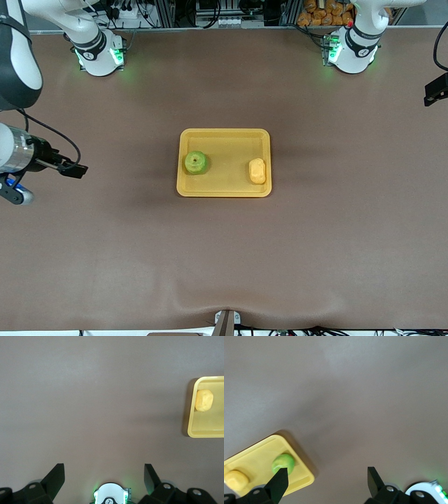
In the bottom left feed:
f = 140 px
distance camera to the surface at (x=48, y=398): 59.7 cm
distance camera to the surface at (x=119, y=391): 57.3 cm
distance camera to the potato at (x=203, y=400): 52.8 cm
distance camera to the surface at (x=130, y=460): 66.0 cm
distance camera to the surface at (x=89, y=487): 71.8 cm
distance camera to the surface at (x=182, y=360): 52.5 cm
